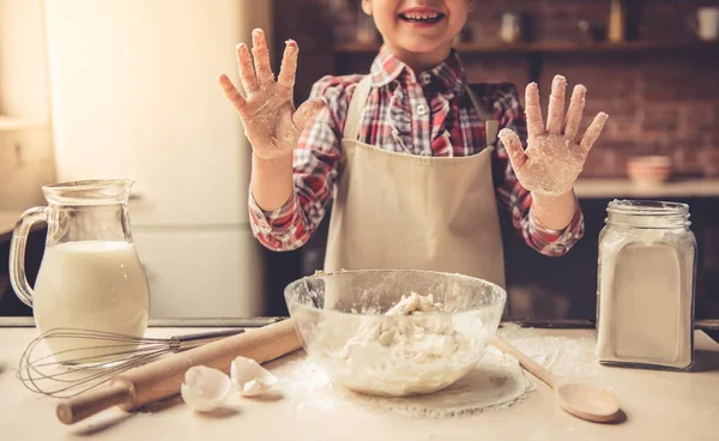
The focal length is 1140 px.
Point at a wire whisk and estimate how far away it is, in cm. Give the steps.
Location: (96, 357)
Edges: (17, 372), (242, 331)
Apparent size = sqrt((242 - 17)^2 + (372 - 331)^2) = 229 px
Actual size: about 24.5 cm
Distance from the camera = focal length * actual size / apparent size = 1140 * 24.5 / 229 = 122.0 cm
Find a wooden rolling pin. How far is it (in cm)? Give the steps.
Location: (176, 367)
Edges: (56, 412), (294, 331)
Apparent size = sqrt((294 - 56)^2 + (412 - 331)^2) = 251 px
Actual size: about 25.0 cm
Distance from the camera = focal length * actual size / apparent size = 1140 * 25.0 / 251 = 113.5 cm
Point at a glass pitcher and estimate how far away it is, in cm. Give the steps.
Location: (84, 265)
Edges: (77, 181), (89, 356)
Apparent size = sqrt((89 - 77)^2 + (356 - 181)^2) = 175 px
Actual size: about 19.0 cm
Distance from the camera = focal length * actual size / apparent size = 1140 * 19.0 / 175 = 123.8 cm
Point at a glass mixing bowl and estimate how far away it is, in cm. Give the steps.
Location: (393, 339)
Edges: (295, 325), (496, 330)
Apparent size = sqrt((496 - 295)^2 + (330 - 325)^2) = 201 px
Actual size: about 20.2 cm
Distance from the camera = focal length * actual size / apparent size = 1140 * 20.2 / 201 = 114.6 cm
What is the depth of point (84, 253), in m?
1.23
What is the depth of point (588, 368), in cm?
124.3
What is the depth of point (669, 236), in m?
1.22
